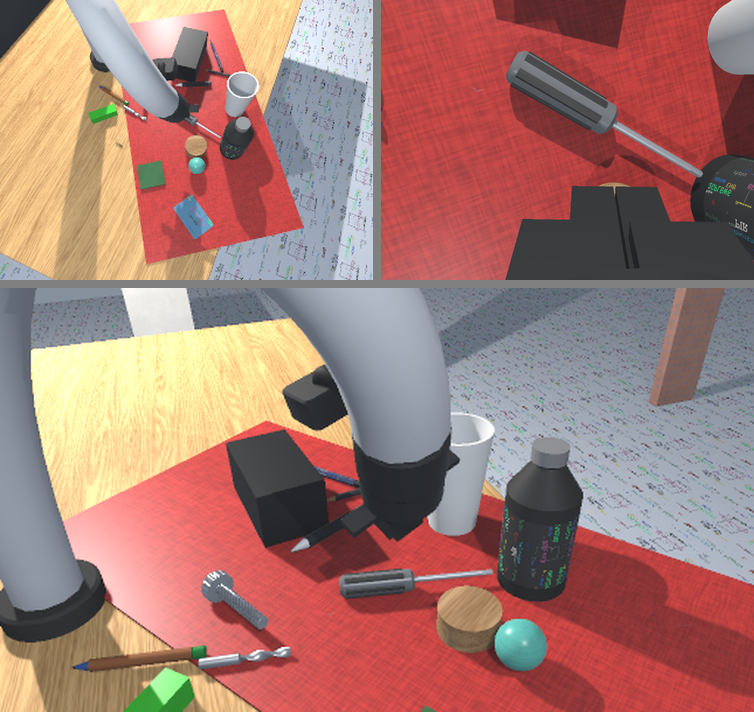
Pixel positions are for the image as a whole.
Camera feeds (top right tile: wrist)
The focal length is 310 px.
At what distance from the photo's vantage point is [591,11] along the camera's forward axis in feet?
0.646

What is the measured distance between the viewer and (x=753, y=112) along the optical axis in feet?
0.753

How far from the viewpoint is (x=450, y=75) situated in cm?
18.3

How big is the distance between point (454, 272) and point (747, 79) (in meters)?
0.238

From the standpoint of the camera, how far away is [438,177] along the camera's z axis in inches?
7.36

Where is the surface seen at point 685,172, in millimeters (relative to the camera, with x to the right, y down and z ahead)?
(84, 23, 222)

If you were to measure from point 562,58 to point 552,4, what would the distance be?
1.30 inches

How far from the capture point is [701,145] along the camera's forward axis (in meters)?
0.222

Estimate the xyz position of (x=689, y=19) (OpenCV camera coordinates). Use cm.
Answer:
(8.3, -8.2, 21.2)

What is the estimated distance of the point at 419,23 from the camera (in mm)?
177

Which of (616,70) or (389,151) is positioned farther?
(616,70)

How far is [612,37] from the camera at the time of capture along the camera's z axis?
0.661ft

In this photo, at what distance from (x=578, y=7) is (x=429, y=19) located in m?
0.088

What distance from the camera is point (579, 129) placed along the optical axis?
0.664ft
